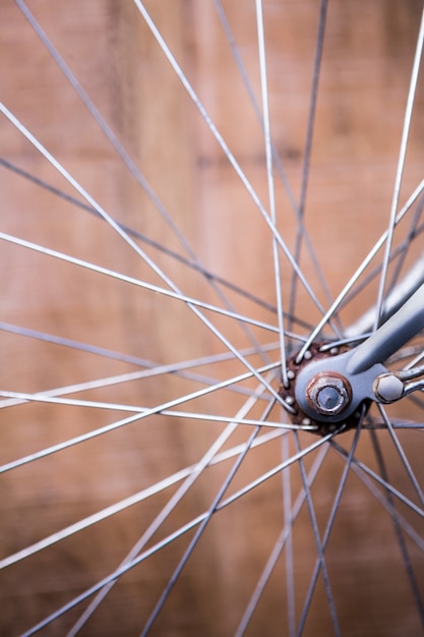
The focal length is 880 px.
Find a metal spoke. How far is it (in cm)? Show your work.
Pixel: (175, 536)
Edges: (25, 634), (334, 432)
Size in pixels = sqrt((334 - 25)^2 + (634 - 432)^2) = 369 px
Real size: about 17.5 cm
Depth = focal length * real size / size in pixels = 880 * 17.5 / 369 = 41.7 cm
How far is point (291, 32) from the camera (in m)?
0.571
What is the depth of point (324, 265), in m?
0.590
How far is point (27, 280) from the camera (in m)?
0.576
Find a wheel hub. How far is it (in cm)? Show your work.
Pixel: (320, 393)
Edges: (306, 352), (335, 430)
Size in pixels = sqrt((335 - 306)^2 + (430 - 352)^2) = 83 px
Real size: about 3.7 cm
Depth = focal length * real size / size in pixels = 880 * 3.7 / 83 = 39.2 cm
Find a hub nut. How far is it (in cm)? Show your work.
Pixel: (328, 393)
Edges: (306, 392), (351, 394)
Size in pixels = sqrt((351 - 306)^2 + (394 - 392)^2) = 45 px
Real size: about 2.0 cm
Depth = focal length * real size / size in pixels = 880 * 2.0 / 45 = 39.1 cm
